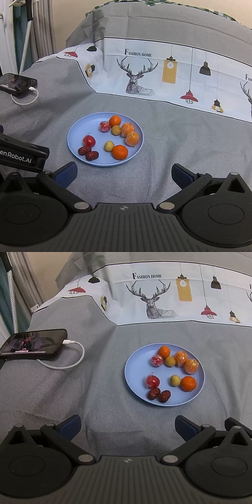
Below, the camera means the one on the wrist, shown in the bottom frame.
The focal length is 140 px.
the wrapped red fruit at (x=152, y=381) physical width: 33 millimeters
the wrapped red fruit at (x=152, y=381) depth value: 322 millimeters
